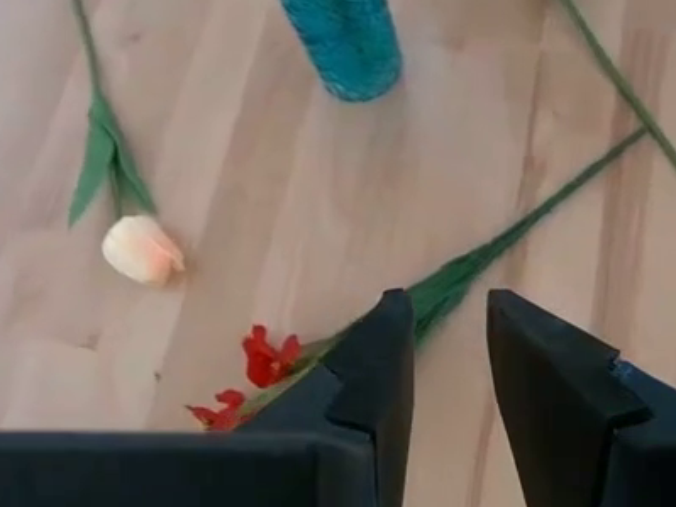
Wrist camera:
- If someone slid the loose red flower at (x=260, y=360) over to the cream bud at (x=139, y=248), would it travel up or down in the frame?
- up
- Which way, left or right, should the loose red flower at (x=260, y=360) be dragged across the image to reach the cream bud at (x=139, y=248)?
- left
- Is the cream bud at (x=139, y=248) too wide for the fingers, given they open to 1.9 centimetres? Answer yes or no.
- yes
